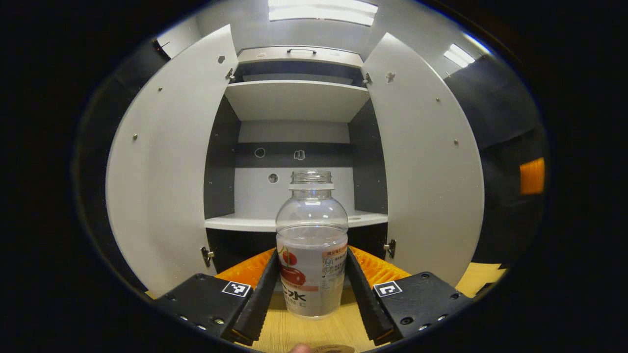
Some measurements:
| the bottle at (312, 245)-to-white shelves at (255, 223) depth gap | 220 millimetres |
| the point at (250, 243) camera distance | 489 millimetres |
| nearer item, the point at (327, 137) vs the cabinet at (294, 98) | the cabinet at (294, 98) |
| deeper object, the point at (378, 145) vs the point at (307, 158) | the point at (307, 158) |
| the point at (307, 135) depth (from camera) | 604 millimetres |
